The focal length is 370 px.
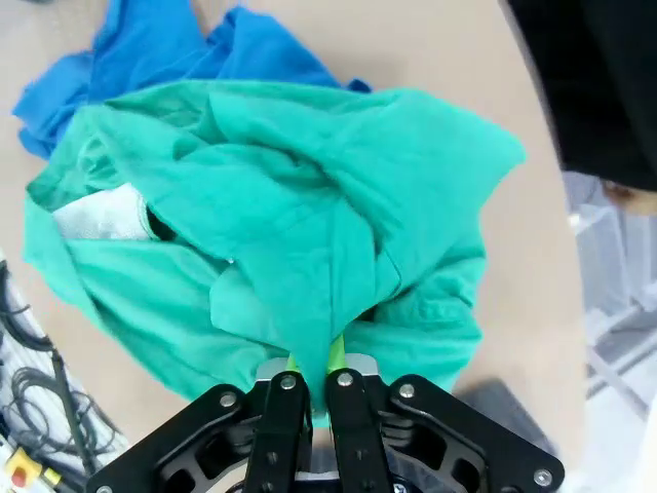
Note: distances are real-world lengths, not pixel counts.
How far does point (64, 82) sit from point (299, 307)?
0.27 meters

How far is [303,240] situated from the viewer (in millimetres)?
149

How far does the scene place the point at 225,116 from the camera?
0.17 meters

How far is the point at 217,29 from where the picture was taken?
0.25 meters

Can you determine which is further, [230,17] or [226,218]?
[230,17]

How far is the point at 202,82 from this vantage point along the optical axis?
189 mm

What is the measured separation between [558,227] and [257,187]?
12.30 inches

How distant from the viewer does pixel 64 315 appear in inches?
13.83

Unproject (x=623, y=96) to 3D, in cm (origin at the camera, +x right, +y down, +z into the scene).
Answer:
(34.2, -18.5, 30.5)

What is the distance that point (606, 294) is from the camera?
127.6 centimetres

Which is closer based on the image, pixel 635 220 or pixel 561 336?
pixel 561 336

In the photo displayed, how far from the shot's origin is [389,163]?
15.7 centimetres

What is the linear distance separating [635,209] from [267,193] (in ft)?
1.78

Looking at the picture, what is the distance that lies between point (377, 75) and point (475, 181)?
0.17 meters

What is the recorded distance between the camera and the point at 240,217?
155 mm

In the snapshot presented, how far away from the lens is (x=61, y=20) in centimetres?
24.9

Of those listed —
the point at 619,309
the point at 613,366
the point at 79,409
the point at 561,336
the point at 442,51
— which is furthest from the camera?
the point at 613,366

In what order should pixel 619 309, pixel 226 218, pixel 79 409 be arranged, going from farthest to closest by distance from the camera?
1. pixel 619 309
2. pixel 79 409
3. pixel 226 218

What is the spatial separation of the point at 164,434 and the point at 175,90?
0.600 ft

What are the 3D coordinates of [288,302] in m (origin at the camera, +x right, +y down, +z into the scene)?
(-0.014, 0.017, 0.134)

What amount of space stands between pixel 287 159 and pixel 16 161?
13.75 inches

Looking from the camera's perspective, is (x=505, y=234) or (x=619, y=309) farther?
(x=619, y=309)

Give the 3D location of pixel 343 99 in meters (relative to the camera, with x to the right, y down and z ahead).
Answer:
(0.007, -0.078, 0.175)
